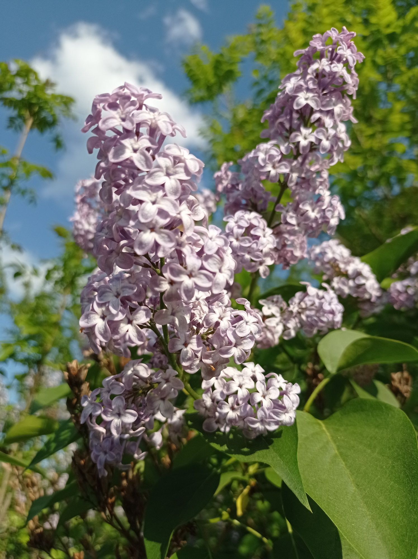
A grasp on the green stem near 174,363 requires a jaw opening of about 0.3 cm.
The green stem near 174,363 lies at roughly 31.4 cm from the camera.
